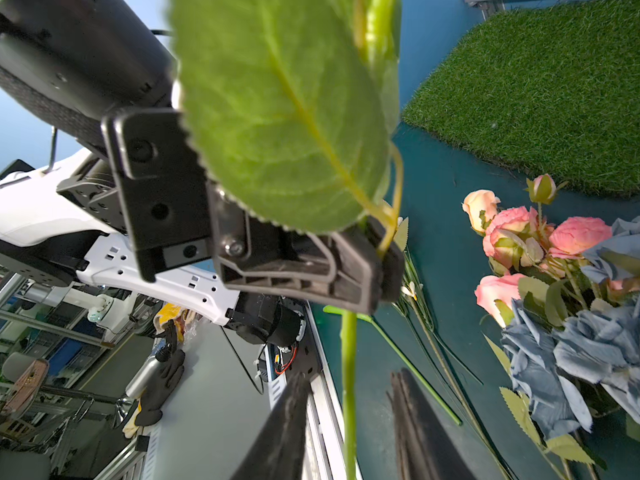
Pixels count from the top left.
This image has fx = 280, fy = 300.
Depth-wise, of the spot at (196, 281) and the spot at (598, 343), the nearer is the spot at (598, 343).
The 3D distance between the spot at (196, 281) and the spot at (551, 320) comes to 438 mm.
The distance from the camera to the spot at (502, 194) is 401 mm.
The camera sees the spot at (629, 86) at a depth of 341 mm.
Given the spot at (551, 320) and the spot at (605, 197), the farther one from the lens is the spot at (605, 197).
